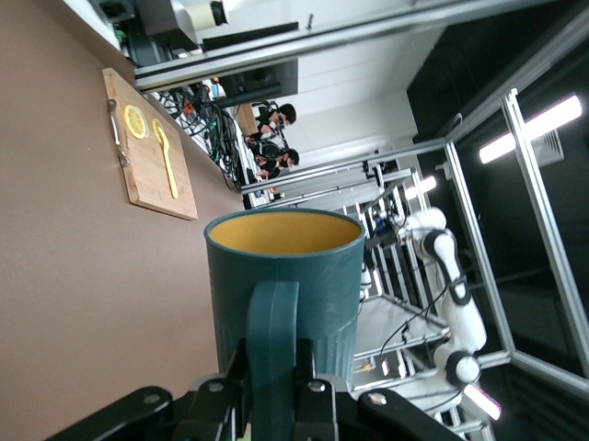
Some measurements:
1. Q: distance between point (x=162, y=307) and the handle at (x=273, y=340), in cm?
54.9
2. What's the range from the camera to point (x=78, y=294), in cm?
39.7
3. Along the viewing direction, how far away is the cup at (x=284, y=276), in cm?
13.4
